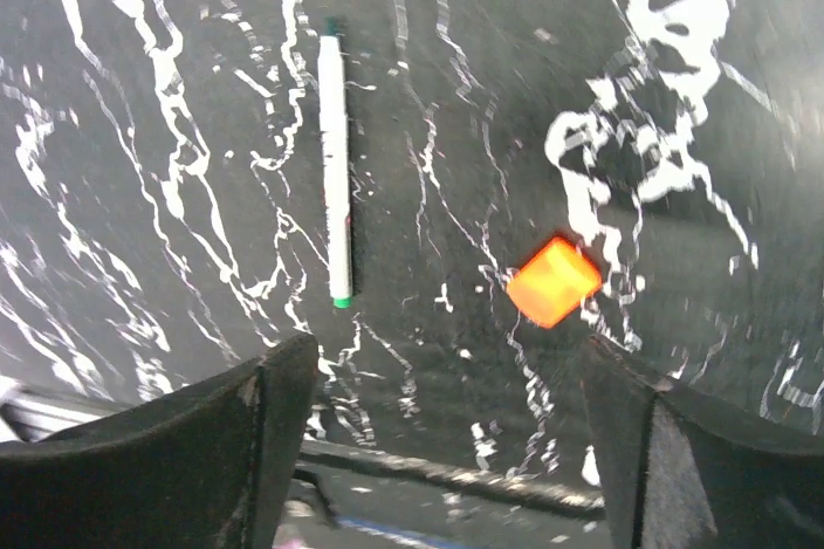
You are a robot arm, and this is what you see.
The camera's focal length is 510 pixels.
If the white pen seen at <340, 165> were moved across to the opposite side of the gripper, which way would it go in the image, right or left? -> right
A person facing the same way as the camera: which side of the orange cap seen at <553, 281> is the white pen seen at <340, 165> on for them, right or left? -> left
